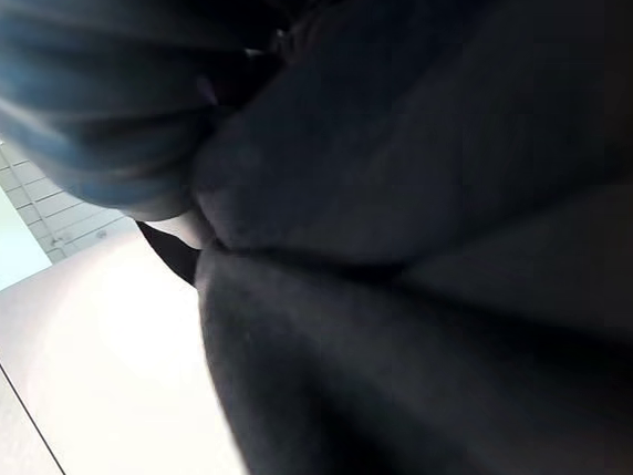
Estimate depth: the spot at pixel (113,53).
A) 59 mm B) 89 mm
A) 59 mm
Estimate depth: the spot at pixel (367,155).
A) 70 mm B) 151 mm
A) 70 mm
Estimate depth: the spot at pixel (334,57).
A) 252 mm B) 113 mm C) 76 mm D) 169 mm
C) 76 mm
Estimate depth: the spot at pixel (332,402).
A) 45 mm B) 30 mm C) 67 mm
C) 67 mm
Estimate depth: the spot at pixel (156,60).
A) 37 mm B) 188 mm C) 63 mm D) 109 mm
C) 63 mm
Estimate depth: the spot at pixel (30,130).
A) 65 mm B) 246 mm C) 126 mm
A) 65 mm
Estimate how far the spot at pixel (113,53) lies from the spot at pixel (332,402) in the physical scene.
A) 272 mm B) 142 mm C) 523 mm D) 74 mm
D) 74 mm
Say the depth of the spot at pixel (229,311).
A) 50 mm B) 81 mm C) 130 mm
B) 81 mm
